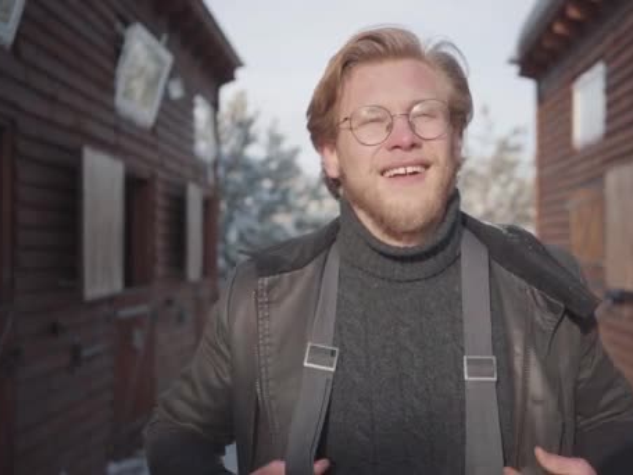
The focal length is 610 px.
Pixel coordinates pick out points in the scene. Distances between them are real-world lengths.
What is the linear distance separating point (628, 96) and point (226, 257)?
16795 mm

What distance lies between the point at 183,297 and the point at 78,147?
182 inches

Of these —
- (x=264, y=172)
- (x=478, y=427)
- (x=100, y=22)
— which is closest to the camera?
(x=478, y=427)

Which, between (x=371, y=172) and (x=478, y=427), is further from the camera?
(x=371, y=172)

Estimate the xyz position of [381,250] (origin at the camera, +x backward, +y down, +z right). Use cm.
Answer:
(-196, 4, 21)

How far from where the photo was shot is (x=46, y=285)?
5.39m

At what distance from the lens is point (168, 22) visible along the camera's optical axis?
9.19m

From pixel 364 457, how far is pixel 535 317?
658 millimetres

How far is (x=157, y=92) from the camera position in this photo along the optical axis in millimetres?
8353

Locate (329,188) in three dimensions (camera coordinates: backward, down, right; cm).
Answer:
(-246, -20, 5)

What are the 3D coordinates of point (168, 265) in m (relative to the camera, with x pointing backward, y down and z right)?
(-9.54, 0.44, -2.26)

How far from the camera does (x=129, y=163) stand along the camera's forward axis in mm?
7475

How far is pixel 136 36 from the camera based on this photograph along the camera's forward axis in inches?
295

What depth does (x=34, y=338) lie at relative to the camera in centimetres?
514

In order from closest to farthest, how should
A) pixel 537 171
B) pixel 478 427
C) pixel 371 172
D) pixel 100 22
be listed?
pixel 478 427, pixel 371 172, pixel 100 22, pixel 537 171

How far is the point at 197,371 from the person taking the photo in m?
1.93

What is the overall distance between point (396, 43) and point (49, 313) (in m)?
4.43

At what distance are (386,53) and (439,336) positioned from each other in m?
0.97

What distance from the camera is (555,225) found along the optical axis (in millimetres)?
10874

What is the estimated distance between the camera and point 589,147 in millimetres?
8791

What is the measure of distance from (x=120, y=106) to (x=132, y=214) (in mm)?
1667

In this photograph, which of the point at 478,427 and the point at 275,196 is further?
the point at 275,196

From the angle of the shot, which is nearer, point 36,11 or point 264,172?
point 36,11
